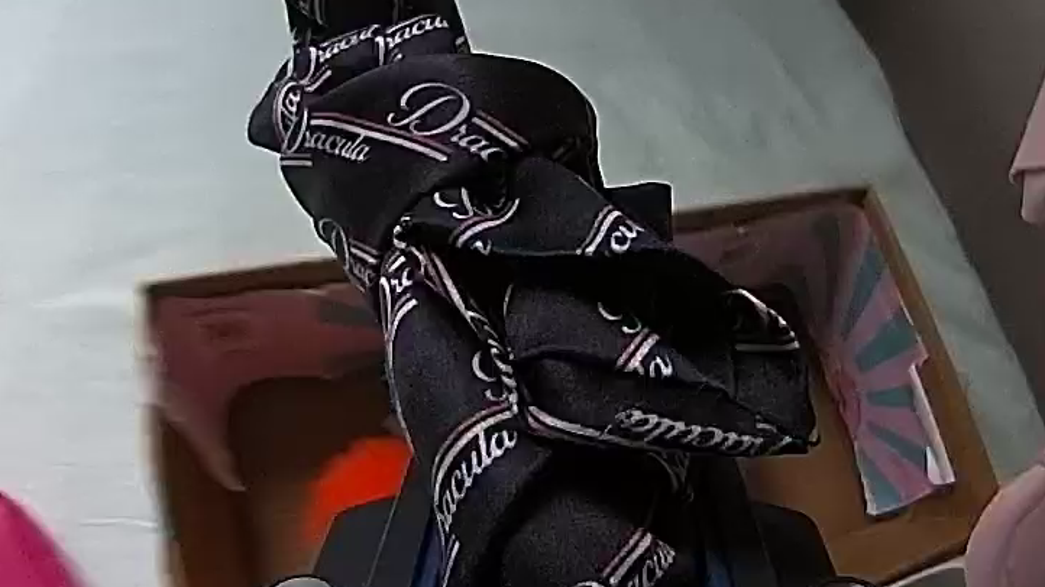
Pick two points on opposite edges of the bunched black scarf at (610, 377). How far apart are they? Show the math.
True span ≈ 4.7 cm
Edge pixels: (403, 428), (794, 333)
Span in pixels = √((794 − 403)² + (428 − 333)²) = 402 px
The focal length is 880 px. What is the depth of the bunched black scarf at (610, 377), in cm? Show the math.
Distance = focal length × true span ÷ span in pixels = 880 × 4.7 ÷ 402 = 10.3 cm
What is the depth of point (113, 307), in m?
0.409
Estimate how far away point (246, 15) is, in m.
0.504
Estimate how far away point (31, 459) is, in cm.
36.3
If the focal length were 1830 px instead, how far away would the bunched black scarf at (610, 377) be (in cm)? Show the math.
Distance = focal length × true span ÷ span in pixels = 1830 × 4.7 ÷ 402 = 21.4 cm
